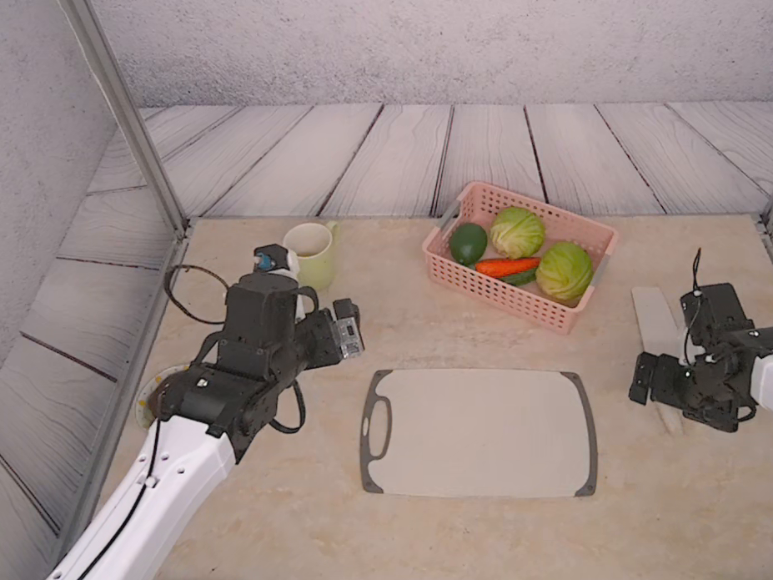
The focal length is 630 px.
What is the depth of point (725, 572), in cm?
82.0
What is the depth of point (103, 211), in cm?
103.0
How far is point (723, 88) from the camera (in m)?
1.057
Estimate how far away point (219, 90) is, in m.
1.058
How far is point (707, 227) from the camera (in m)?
1.232
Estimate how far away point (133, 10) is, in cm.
95.2
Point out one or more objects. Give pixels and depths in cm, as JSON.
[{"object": "white grey-rimmed cutting board", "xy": [524, 432], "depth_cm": 94.7}, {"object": "dark green avocado", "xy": [467, 244], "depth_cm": 114.9}, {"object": "dark red onion", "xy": [156, 398], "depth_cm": 91.9}, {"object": "orange carrot", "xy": [493, 269], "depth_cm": 112.8}, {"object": "pink plastic basket", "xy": [475, 204], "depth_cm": 121.6}]
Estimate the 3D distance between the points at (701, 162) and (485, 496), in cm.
72.8
